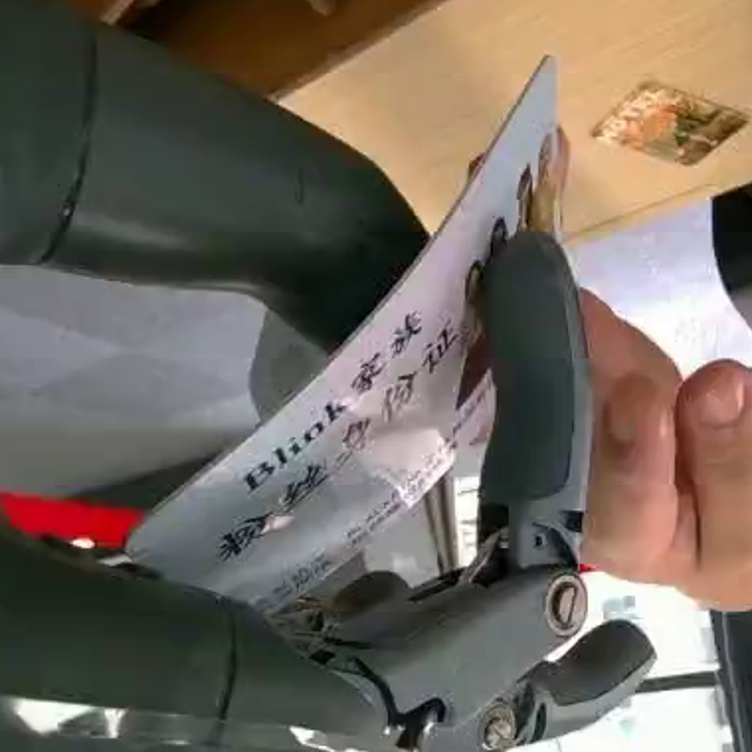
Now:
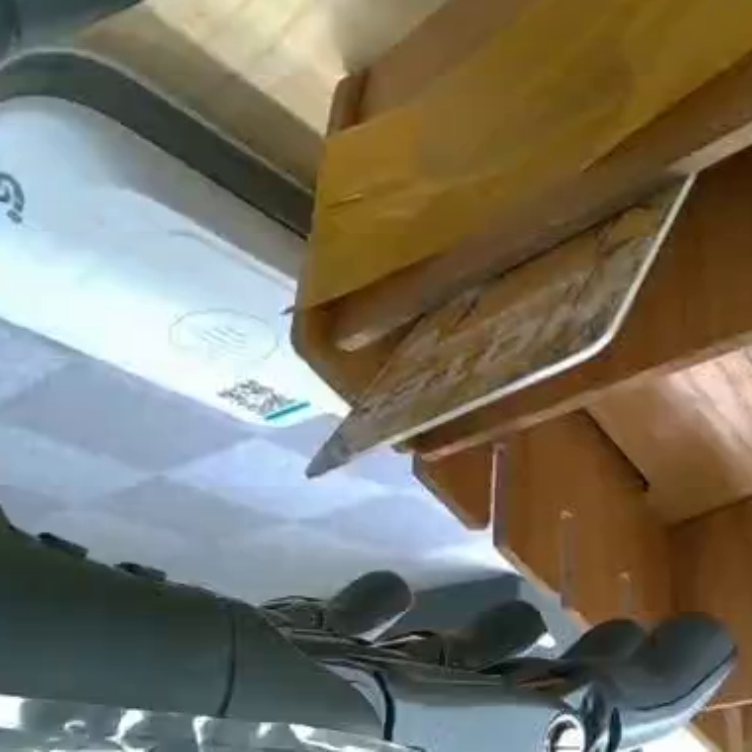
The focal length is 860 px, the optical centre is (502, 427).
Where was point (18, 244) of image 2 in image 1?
out of view
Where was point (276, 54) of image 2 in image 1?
out of view
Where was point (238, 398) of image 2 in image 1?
out of view
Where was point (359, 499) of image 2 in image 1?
[90, 362]
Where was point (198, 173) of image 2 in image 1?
out of view
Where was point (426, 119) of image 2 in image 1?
out of view
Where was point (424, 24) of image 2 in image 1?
out of view
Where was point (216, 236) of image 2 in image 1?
out of view
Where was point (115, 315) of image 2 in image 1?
out of view
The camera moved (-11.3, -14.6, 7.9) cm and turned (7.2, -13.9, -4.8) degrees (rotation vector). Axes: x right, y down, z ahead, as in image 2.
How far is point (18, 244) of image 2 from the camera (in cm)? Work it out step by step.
Match in image 1: out of view, so can't triangulate
Estimated depth ≈ 20.2 cm
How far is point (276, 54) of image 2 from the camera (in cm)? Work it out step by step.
Match in image 1: out of view, so can't triangulate
Estimated depth ≈ 18.7 cm
